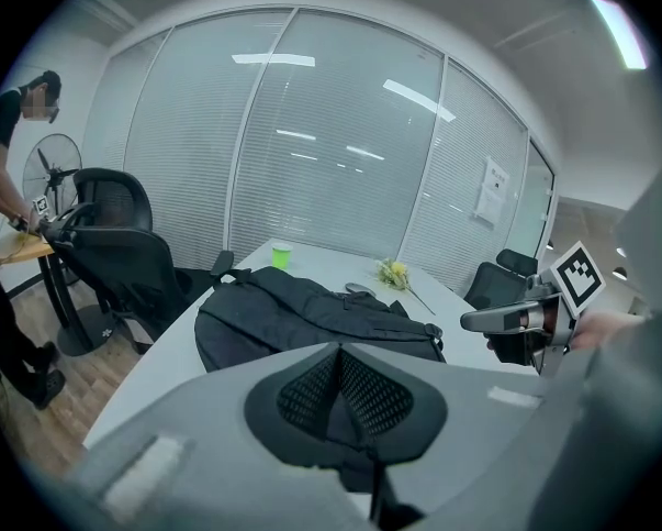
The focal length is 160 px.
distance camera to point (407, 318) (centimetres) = 34.9
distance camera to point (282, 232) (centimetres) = 94.2
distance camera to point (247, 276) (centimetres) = 29.6
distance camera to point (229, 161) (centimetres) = 75.7
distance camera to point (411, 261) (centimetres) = 107.0
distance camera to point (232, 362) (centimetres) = 16.0
